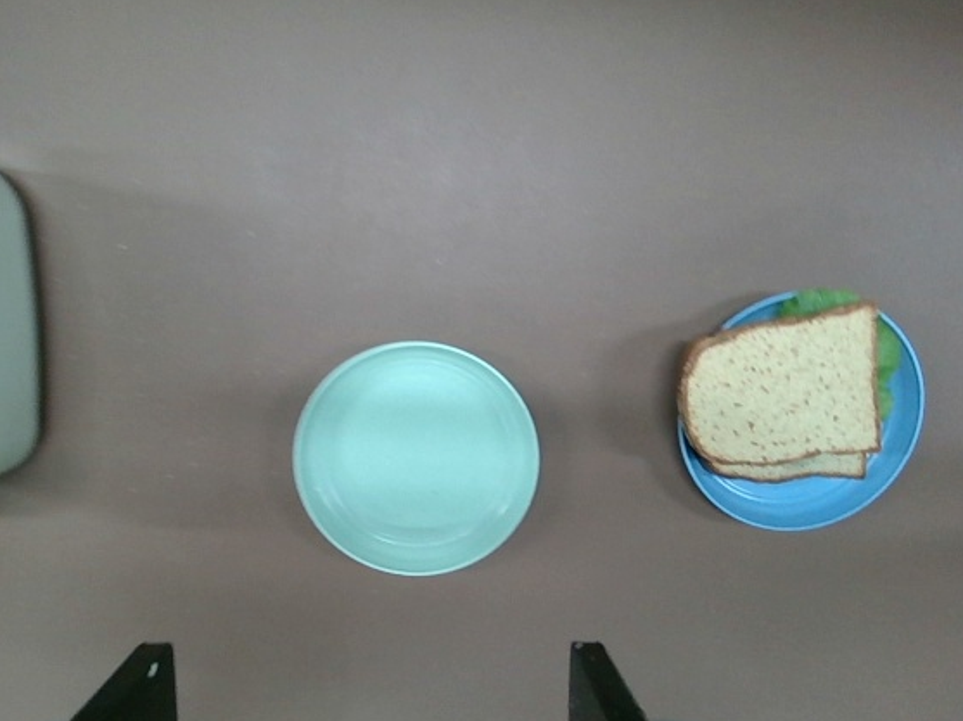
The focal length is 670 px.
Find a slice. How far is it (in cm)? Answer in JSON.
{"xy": [778, 391], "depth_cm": 50.8}
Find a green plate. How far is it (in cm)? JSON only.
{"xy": [417, 440], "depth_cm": 56.3}
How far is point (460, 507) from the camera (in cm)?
57.3
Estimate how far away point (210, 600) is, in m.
0.599
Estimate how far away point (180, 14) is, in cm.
50.5
